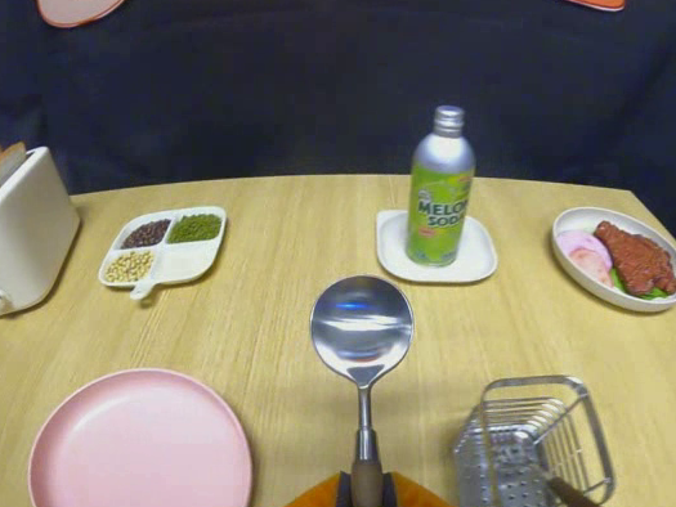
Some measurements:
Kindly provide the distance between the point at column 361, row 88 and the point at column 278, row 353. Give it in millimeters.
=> 495
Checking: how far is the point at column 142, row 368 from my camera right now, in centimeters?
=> 33.4
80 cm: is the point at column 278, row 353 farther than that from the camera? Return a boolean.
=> False
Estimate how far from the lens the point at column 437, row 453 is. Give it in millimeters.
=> 283
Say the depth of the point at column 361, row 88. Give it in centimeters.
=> 63.6
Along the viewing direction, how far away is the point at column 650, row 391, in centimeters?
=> 30.1
